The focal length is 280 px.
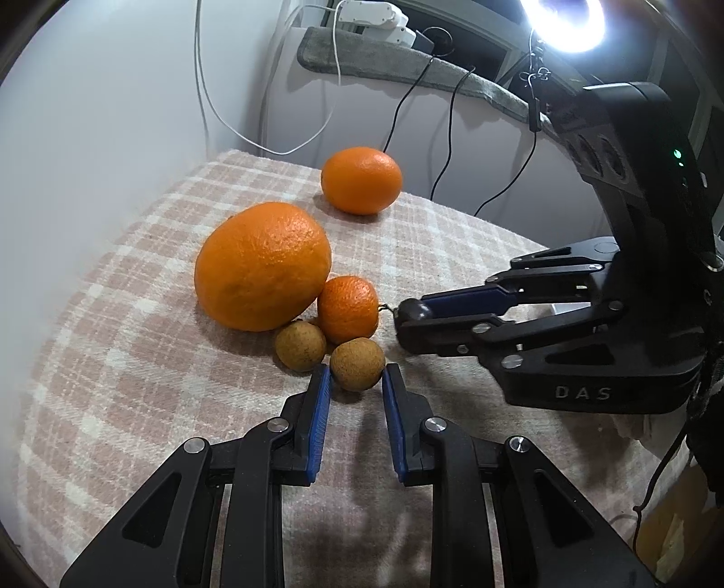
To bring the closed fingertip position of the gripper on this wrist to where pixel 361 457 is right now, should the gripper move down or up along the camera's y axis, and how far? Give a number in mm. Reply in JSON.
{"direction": "down", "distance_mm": 37}

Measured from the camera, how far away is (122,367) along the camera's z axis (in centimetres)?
10.2

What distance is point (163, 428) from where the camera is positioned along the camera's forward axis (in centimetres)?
9.3

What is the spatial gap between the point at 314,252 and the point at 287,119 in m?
0.415

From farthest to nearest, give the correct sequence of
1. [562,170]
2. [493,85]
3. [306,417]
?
[562,170] → [493,85] → [306,417]

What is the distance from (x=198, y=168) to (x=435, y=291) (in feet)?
0.887

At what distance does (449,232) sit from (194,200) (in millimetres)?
251

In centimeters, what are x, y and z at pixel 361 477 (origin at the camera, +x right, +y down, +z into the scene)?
(0.2, 7.9, 10.7)

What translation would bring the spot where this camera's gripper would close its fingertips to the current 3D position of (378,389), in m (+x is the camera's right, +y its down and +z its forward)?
(0.012, 0.011, 0.009)

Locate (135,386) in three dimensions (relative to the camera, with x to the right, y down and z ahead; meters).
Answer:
(-0.108, 0.041, 0.099)

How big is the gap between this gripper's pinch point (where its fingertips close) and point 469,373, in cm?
7.9

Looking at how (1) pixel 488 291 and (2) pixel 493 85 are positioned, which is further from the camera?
(2) pixel 493 85

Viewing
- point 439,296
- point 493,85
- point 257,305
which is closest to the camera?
point 257,305

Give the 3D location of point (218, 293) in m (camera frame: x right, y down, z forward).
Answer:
(-0.058, -0.003, 0.107)

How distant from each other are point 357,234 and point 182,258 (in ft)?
0.455

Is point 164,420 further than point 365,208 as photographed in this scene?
No

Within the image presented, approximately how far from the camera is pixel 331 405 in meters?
0.127

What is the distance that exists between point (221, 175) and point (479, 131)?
0.423m

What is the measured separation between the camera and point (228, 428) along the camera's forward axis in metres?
0.105

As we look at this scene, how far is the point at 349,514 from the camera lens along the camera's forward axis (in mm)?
93

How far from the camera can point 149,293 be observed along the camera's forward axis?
135 mm

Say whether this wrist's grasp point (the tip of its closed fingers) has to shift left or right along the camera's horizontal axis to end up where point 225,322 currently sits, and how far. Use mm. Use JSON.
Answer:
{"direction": "left", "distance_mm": 61}

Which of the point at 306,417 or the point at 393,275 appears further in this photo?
the point at 393,275

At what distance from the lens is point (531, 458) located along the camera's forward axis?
0.057 meters

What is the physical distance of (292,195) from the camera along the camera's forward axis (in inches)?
9.68

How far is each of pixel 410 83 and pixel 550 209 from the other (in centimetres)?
39.8

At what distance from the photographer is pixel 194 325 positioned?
0.133m
